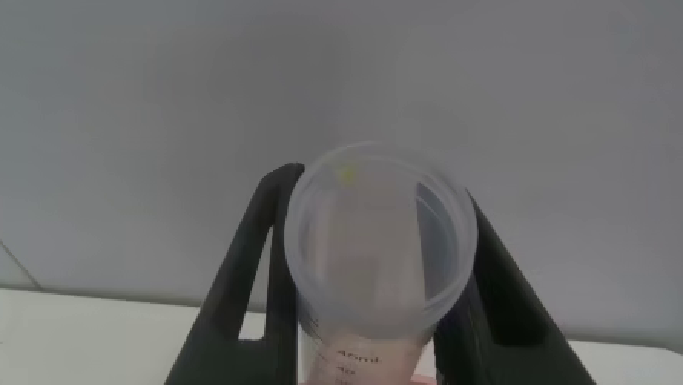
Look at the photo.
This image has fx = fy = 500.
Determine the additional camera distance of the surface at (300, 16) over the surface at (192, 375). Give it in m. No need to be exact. 0.08 m
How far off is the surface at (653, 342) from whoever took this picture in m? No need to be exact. 0.28 m
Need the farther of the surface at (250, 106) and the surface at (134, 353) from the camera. the surface at (134, 353)
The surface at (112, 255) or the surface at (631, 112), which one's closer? the surface at (631, 112)
